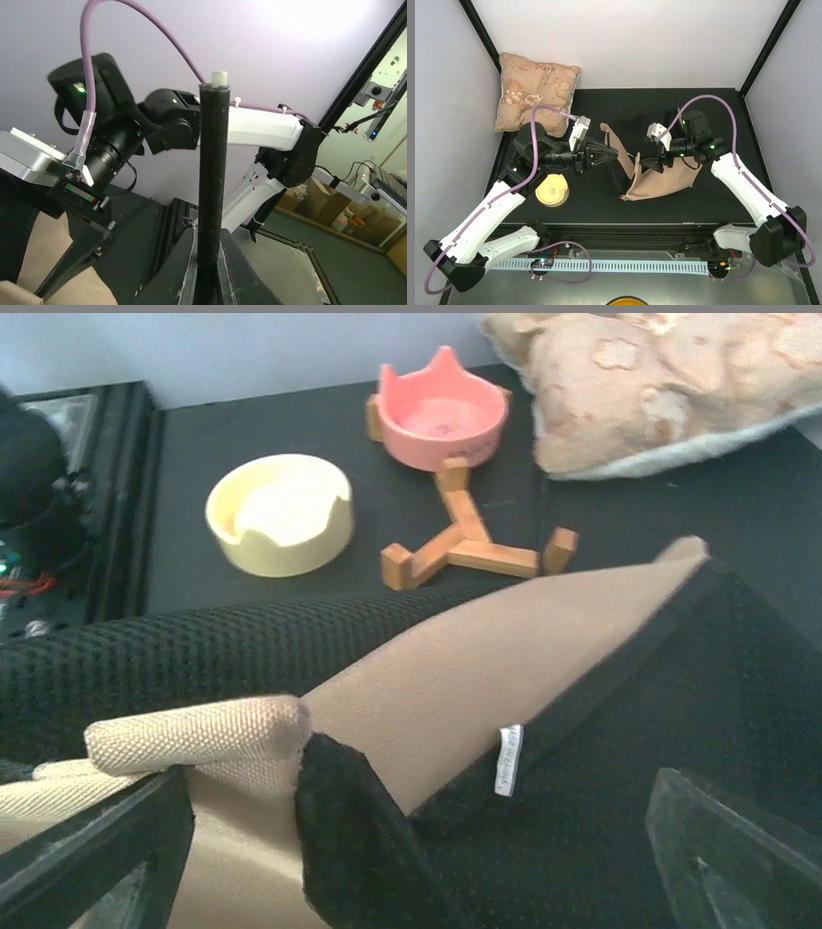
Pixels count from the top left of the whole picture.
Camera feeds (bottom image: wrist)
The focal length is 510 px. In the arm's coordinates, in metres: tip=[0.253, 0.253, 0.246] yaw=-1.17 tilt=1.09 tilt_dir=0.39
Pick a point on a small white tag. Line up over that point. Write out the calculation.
Small white tag: pixel (510, 758)
Where the gripper would land: (413, 927)
Gap right in the image ≈ 0.038 m
Gap up in the image ≈ 0.047 m
Image right, in the arm's axes = (cos(yaw), sin(yaw)) = (cos(-1.17), sin(-1.17)) = (0.390, -0.921)
Image up, in the arm's axes = (-sin(yaw), cos(yaw)) = (0.921, 0.390)
Move = gap right * image right + gap up * image up = 0.038 * (0.390, -0.921) + 0.047 * (0.921, 0.390) = (0.058, -0.017) m
Goal = tip + move = (0.253, 0.253) + (0.058, -0.017) = (0.311, 0.236) m
Distance to move = sqrt(0.058^2 + (-0.017)^2) = 0.060 m
Lined up to begin with (within 0.02 m)? 0.060 >= 0.02, so no
